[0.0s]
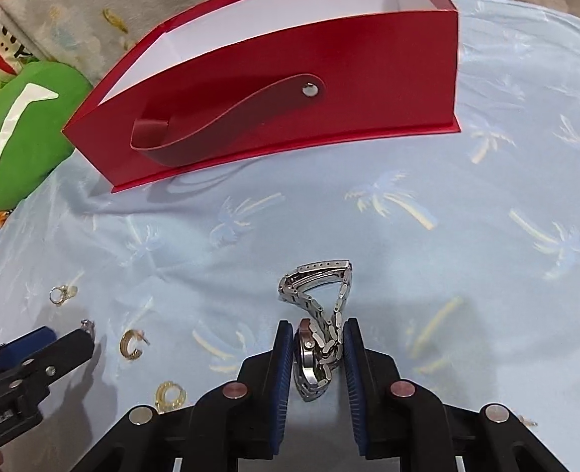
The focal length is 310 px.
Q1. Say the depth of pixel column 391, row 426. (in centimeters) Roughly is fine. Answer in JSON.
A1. {"answer_cm": 6}

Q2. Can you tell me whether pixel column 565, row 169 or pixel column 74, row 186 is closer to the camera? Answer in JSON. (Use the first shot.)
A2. {"answer": "pixel column 565, row 169"}

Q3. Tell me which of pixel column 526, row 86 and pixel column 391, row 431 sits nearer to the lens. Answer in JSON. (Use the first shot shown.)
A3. {"answer": "pixel column 391, row 431"}

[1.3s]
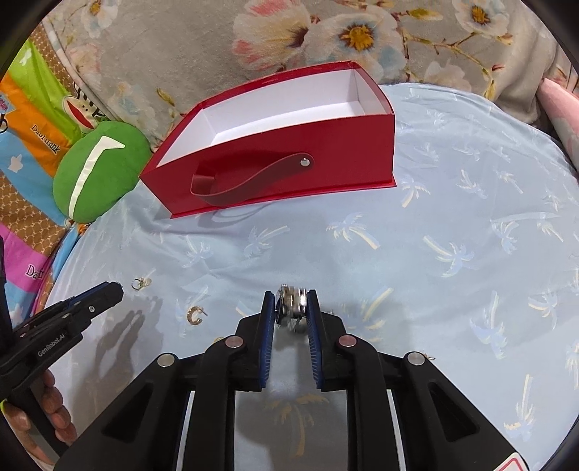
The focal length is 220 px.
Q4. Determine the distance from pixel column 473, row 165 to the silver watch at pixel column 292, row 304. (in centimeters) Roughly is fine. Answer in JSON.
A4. {"answer_cm": 32}

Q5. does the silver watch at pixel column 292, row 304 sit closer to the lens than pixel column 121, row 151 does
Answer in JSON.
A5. {"answer": true}

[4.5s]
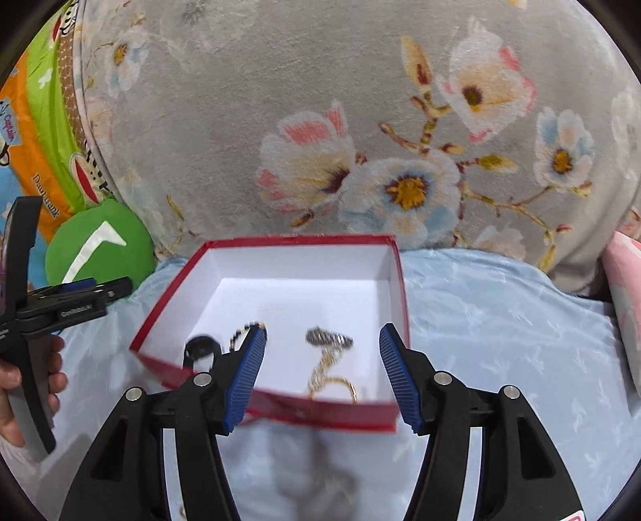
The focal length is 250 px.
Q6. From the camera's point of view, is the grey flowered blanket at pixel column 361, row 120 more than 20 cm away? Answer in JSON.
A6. {"answer": true}

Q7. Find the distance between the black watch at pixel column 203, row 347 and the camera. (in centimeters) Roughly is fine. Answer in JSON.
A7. {"answer_cm": 31}

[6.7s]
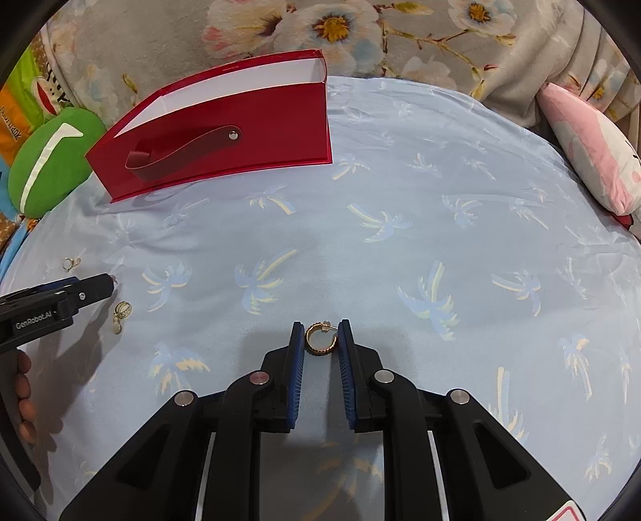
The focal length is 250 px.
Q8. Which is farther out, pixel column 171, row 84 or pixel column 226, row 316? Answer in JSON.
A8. {"answer": "pixel column 171, row 84"}

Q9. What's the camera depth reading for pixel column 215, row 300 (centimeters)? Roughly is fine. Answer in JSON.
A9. {"answer_cm": 15}

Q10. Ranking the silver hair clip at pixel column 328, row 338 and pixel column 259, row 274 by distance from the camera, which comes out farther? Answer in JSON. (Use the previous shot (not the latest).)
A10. {"answer": "pixel column 259, row 274"}

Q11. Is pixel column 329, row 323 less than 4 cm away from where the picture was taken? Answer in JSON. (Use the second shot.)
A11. {"answer": false}

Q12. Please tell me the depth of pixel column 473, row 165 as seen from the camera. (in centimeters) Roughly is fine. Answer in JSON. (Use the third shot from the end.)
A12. {"answer_cm": 23}

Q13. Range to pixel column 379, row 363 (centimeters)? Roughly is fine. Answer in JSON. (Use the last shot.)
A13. {"answer_cm": 9}

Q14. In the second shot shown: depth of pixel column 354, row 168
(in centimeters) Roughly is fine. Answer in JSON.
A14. {"answer_cm": 23}

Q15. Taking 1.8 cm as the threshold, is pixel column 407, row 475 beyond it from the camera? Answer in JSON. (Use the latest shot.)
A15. {"answer": true}

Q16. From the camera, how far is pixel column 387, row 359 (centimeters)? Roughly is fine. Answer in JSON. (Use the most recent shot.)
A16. {"answer_cm": 12}

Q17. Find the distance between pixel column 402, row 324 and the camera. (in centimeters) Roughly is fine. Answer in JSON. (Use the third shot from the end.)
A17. {"answer_cm": 14}

